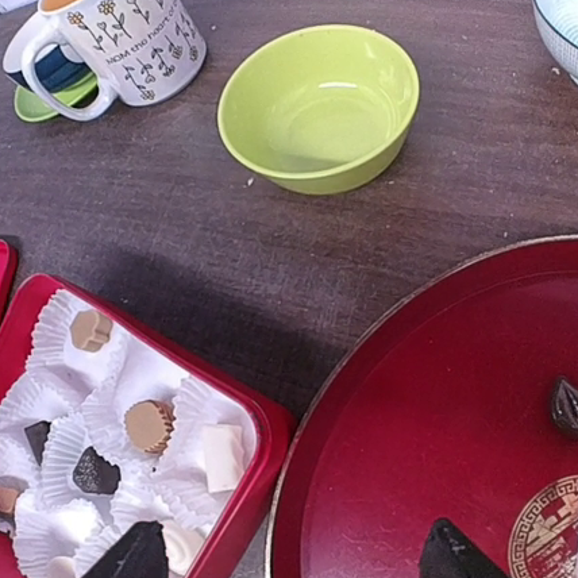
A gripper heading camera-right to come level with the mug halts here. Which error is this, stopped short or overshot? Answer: Overshot.
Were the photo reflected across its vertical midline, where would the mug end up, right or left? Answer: Right.
